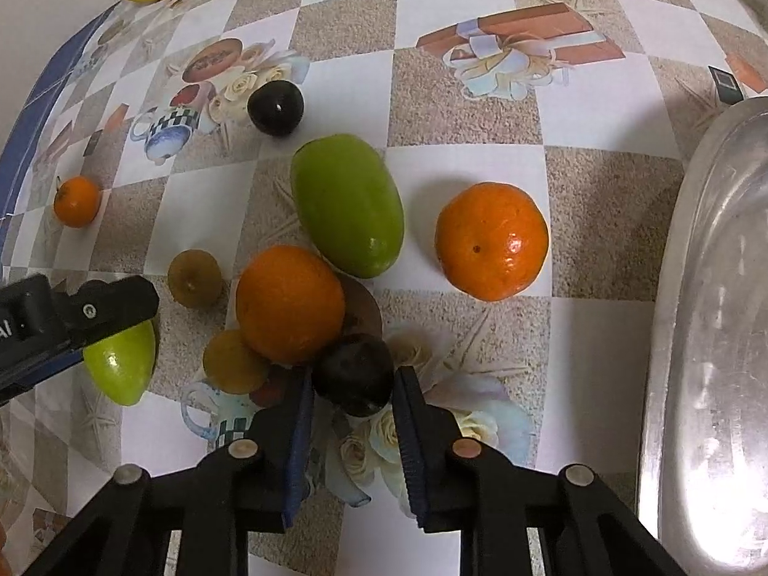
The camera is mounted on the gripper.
Is the green mango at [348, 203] too wide to grasp if the fingers open to 6 cm? Yes or no? -> No.
To head to the green mango, should the dark fruit at [351, 370] move down or up in the image? -> up
